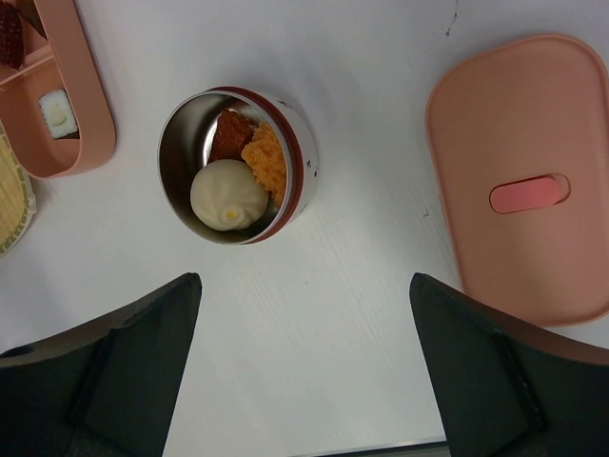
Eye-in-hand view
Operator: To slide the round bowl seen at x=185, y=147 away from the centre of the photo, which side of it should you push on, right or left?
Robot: right
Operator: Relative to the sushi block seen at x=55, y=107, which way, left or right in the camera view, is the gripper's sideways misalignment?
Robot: right
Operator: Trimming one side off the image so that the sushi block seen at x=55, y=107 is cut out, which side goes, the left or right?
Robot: left
